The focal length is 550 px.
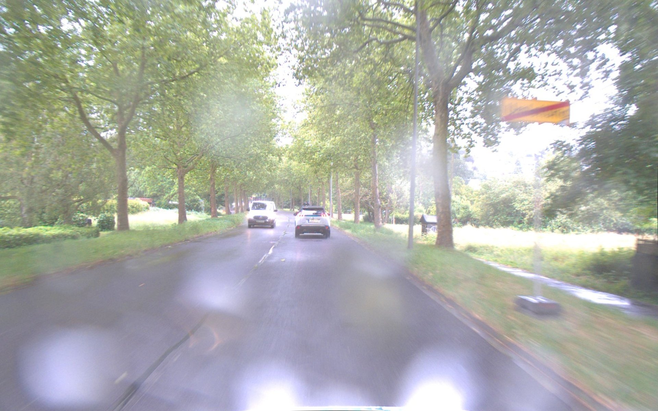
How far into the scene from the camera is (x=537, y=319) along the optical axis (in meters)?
6.94

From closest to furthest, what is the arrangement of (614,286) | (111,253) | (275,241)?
(111,253) < (614,286) < (275,241)

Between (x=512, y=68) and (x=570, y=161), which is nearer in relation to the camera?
(x=512, y=68)

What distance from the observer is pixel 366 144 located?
4044 centimetres

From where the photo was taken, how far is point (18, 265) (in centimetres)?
1152

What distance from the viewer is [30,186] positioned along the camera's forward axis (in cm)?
3714

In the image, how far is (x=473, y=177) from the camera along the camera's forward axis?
8.02 metres

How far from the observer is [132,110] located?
87.3 ft

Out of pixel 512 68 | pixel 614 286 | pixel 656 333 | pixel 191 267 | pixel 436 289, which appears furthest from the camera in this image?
pixel 614 286

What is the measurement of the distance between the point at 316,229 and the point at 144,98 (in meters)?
10.2

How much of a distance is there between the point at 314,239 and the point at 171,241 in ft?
24.3

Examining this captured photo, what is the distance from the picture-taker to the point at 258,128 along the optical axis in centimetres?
4175

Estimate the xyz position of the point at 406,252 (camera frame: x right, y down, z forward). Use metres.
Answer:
(2.20, 1.44, 16.79)

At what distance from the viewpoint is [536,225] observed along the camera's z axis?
233 ft

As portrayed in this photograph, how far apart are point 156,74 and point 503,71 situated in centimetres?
1996

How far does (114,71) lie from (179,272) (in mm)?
17799

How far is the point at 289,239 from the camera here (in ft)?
85.2

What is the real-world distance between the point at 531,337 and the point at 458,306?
2.54 metres

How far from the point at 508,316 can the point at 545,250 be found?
24.9 m

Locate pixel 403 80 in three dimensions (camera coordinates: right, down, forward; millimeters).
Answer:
(3539, -5929, 28256)

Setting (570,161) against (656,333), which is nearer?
(656,333)

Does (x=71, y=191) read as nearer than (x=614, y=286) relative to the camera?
No

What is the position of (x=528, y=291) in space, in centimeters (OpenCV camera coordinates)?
(344, 150, 978)
